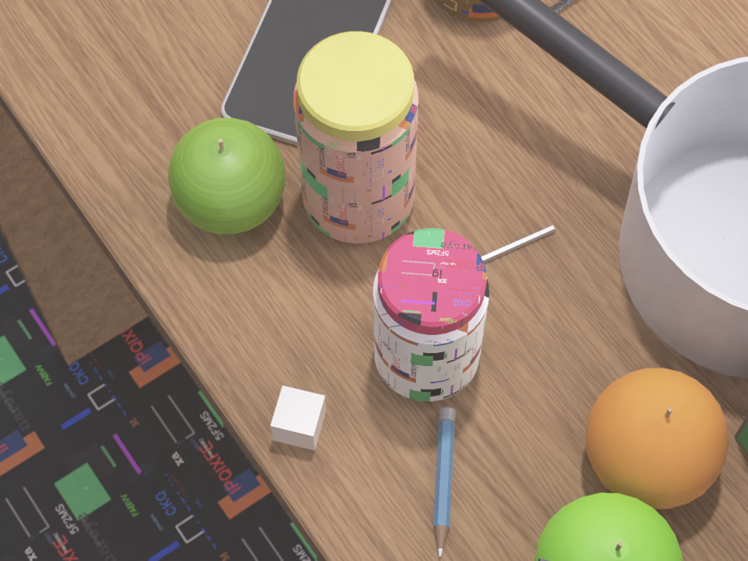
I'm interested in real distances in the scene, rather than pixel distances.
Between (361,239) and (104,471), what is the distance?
94.3 cm

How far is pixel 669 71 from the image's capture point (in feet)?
3.382

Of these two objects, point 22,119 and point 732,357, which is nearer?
point 732,357

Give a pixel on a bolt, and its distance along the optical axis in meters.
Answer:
(562, 5), 1.045 meters

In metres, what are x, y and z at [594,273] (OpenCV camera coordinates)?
(0.136, -0.005, 0.969)

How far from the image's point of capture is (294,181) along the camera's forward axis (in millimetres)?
997

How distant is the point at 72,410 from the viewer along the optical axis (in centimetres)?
185.7

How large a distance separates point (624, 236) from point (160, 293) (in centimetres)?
28.4

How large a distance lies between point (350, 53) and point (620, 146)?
0.725 ft

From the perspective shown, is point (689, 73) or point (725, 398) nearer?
point (725, 398)

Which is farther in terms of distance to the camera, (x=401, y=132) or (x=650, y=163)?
(x=650, y=163)

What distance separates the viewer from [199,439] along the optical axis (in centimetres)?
184.1

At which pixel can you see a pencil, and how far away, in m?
[444, 475], 0.905 m

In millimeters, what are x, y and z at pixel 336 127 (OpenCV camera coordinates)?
(-20, -83, 854)

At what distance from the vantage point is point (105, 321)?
72.84 inches

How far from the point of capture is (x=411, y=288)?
841mm

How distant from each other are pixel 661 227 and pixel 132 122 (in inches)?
13.50

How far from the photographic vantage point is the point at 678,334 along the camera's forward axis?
36.52 inches

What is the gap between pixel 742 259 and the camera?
0.968 metres
